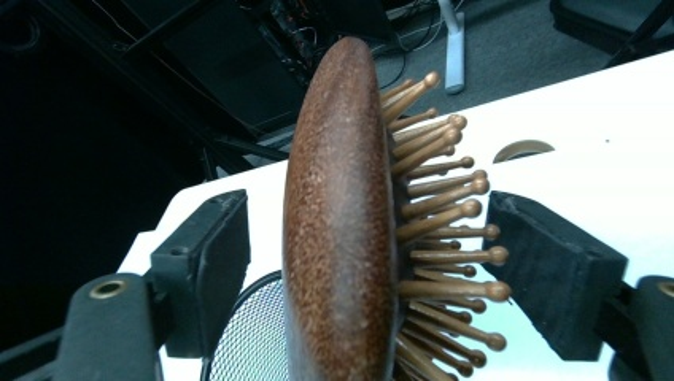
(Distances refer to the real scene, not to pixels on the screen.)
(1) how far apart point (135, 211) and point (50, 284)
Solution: 0.37 m
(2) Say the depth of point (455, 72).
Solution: 1.30 m
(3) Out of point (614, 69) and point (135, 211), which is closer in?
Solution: Point (614, 69)
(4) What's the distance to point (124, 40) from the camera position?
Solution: 1.23 m
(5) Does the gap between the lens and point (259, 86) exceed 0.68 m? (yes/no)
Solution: Yes
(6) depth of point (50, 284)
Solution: 1.09 m
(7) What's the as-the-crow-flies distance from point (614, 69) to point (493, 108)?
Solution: 0.10 m
